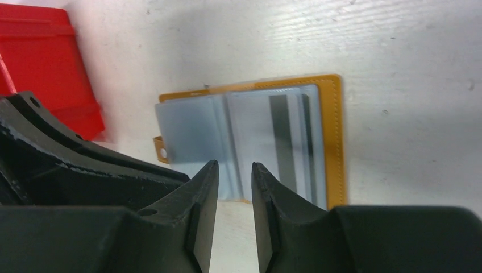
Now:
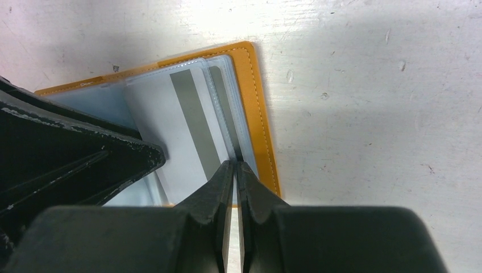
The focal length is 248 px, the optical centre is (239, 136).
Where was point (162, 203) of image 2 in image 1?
[239, 197]
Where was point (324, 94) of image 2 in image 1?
[385, 112]
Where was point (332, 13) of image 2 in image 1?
[392, 38]
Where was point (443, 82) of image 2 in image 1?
out of view
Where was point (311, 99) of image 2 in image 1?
[372, 115]
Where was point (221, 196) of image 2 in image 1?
on the gripper
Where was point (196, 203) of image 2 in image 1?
on the gripper
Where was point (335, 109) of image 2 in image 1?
[395, 126]
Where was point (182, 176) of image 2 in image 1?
hidden
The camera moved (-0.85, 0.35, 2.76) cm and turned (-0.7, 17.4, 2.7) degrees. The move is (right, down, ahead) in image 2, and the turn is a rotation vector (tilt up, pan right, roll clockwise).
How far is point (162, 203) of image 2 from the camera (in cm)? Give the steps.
Same point in image 1: (239, 197)
Lens distortion: small
Without the rotation = (239, 197) rotated by (0.7, -17.4, -2.7) degrees = (164, 198)
Shift in y = 198 − 203 = -5 px, too small to triangulate
Depth by eye ≈ 18.0 cm
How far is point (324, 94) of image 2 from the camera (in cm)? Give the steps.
Same point in image 1: (385, 112)
Lens distortion: small
Without the rotation = (385, 112) rotated by (0.7, -17.4, -2.7) degrees = (296, 107)
Shift in x = 296 − 324 = -28 px
Pixels from centre = 296 − 239 = 57 px
Depth = (focal length × move right − pixels from centre × move ahead) / shift = (248 × (-0.85) − 57 × 2.76) / (-28) = (-210.8 − 157.32) / (-28) = -368.12 / (-28) = 13.1 cm
